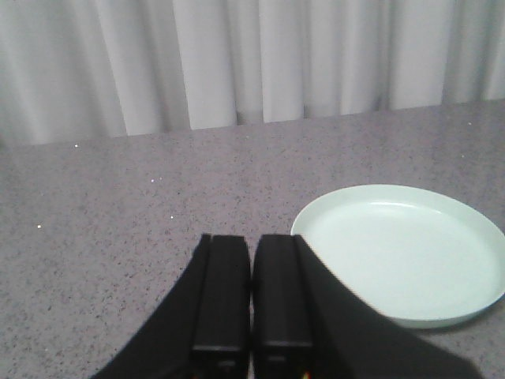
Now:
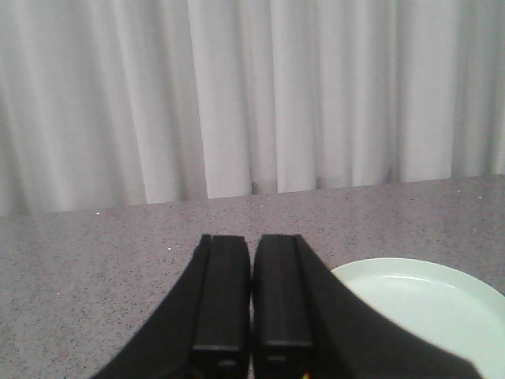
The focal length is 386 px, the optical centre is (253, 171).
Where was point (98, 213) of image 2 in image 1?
[76, 145]
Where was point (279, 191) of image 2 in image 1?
[265, 120]
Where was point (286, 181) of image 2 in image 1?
[272, 110]
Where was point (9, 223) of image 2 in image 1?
out of view
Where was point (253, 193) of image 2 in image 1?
[238, 122]
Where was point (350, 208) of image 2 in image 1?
[338, 137]
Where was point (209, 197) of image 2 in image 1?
[192, 127]
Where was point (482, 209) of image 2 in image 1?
[471, 135]
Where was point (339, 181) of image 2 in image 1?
[327, 109]
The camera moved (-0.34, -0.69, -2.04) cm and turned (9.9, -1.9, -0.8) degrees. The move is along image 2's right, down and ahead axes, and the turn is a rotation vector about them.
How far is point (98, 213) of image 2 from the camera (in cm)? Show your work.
Same point in image 1: (76, 145)
Lens distortion: small
With the camera's turn undone = (76, 145) rotated by (-9.9, 1.9, 0.8) degrees = (91, 209)
Disparity in x = 91 - 98 = -7 px, too small to triangulate
Depth ~ 70.0 cm
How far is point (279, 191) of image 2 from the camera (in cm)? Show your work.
Same point in image 1: (265, 120)
Lens distortion: small
With the camera's turn undone = (265, 120) rotated by (-9.9, 1.9, 0.8) degrees = (278, 187)
Disparity in y = 187 - 191 = -4 px, too small to triangulate
Depth ~ 71.9 cm
